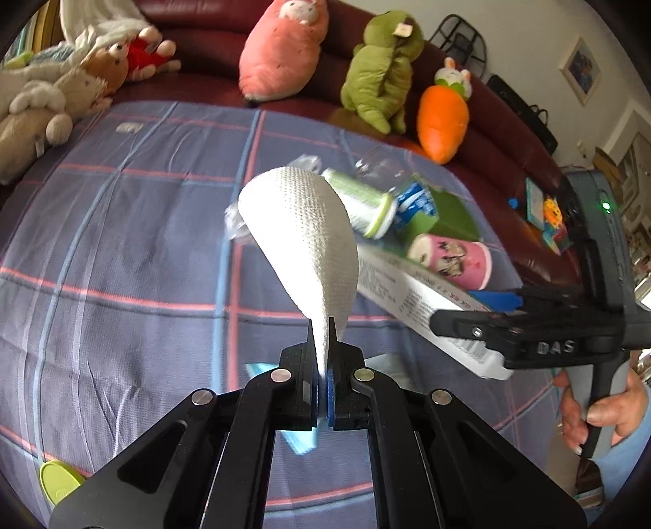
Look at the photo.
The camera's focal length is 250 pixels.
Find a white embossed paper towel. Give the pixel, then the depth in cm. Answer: (303, 236), 12 cm
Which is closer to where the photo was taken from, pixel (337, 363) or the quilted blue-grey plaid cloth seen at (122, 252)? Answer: pixel (337, 363)
